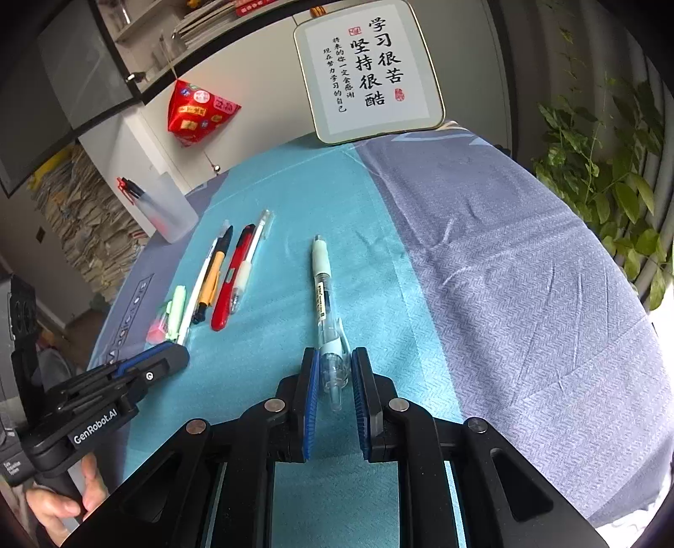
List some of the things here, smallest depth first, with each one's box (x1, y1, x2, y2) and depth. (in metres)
1. white clear pen: [312, 235, 349, 411]; 0.126 m
2. red pen: [211, 224, 255, 331]; 0.186 m
3. green highlighter: [166, 285, 186, 341]; 0.206 m
4. orange and black pen: [193, 225, 233, 324]; 0.216 m
5. white clear pen: [230, 209, 273, 314]; 0.247 m
6. translucent plastic pen cup: [136, 173, 198, 243]; 0.304 m

